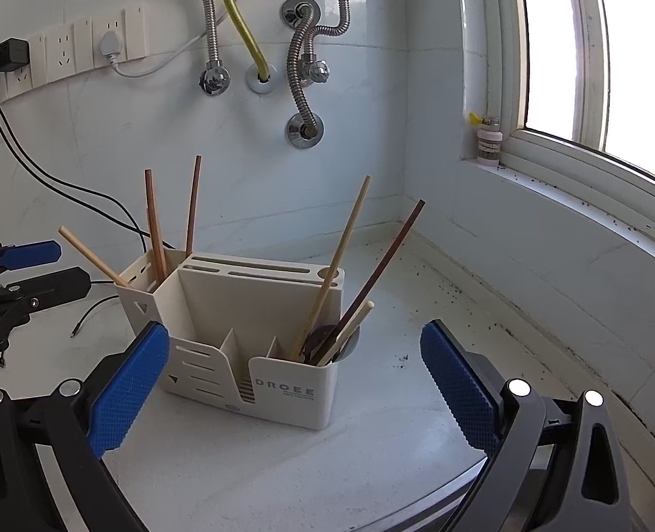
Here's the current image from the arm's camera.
* **farther item, the surface at x=305, y=31 vs the surface at x=40, y=257:** the surface at x=305, y=31
* **the surface at x=329, y=330 range from camera:** 0.264m
* **extra depth of the surface at x=416, y=127 over the surface at x=72, y=340:** 0.166m
* **depth reading for the surface at x=486, y=22:** 0.354m
* **distance the surface at x=40, y=257 to the surface at x=413, y=424:** 0.406m
